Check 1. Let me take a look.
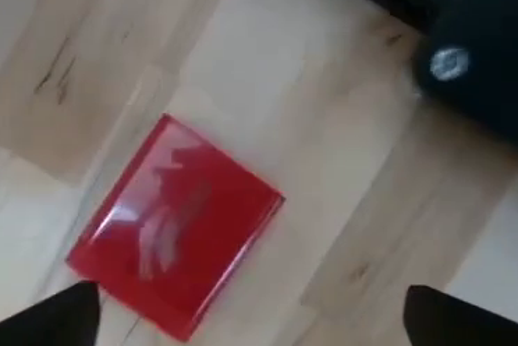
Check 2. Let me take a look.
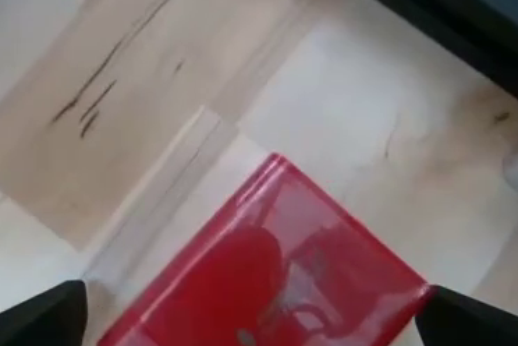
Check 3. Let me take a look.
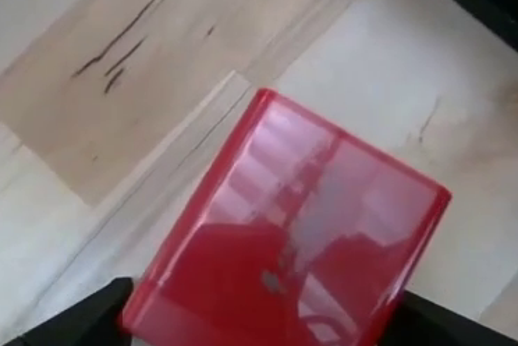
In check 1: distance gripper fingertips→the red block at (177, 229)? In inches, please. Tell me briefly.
It measures 1.6 inches.
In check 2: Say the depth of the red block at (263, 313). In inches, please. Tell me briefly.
I'd estimate 3.7 inches.
